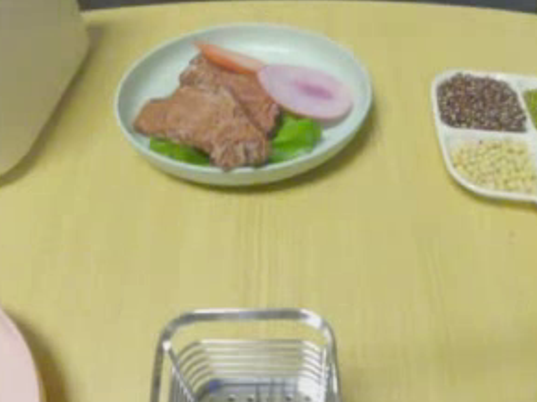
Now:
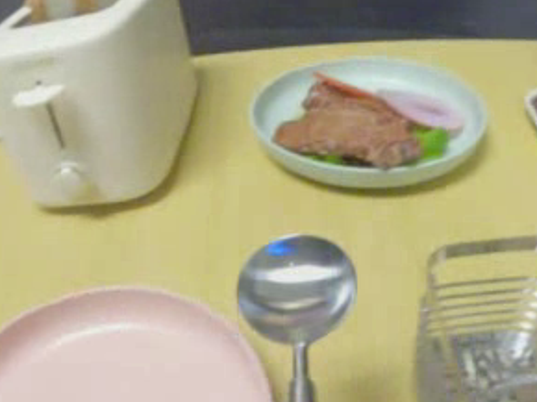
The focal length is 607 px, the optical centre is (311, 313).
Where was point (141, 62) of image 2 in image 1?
out of view
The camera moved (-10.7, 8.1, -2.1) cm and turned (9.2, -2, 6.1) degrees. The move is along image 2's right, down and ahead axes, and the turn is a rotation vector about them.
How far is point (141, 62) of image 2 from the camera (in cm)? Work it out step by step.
In image 1: out of view, so can't triangulate
Estimated depth ≈ 41.1 cm
